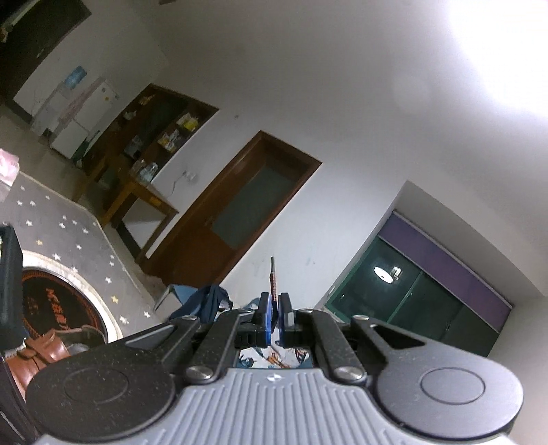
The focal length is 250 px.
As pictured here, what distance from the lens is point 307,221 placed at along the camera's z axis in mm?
2217

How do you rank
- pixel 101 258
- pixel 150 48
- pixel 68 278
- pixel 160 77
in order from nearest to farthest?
pixel 68 278, pixel 101 258, pixel 150 48, pixel 160 77

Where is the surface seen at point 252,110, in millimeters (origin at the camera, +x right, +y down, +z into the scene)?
(-266, -1534, 2811)

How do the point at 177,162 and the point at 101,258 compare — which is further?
the point at 177,162

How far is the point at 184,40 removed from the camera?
2951 millimetres

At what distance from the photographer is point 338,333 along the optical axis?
77 millimetres

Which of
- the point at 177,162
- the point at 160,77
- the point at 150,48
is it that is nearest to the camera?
the point at 177,162

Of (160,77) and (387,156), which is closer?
(387,156)

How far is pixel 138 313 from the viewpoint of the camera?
22.58 inches

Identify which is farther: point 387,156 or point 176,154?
point 176,154

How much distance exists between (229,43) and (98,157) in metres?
2.804

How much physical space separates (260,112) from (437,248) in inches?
101.35

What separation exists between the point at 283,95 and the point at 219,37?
1270 millimetres

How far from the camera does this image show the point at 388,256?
100.45 inches

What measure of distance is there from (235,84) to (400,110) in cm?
227.3

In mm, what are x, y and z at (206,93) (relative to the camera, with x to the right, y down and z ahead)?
(-980, -2077, 3166)

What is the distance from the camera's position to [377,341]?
66 millimetres

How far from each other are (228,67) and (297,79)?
123.8cm

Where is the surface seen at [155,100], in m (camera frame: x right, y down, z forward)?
(-2.071, -2.390, 3.614)

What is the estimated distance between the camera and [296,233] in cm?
220.8

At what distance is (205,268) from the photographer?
8.334 feet

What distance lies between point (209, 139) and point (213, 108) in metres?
0.553

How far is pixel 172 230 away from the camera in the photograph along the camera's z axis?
8.403 ft
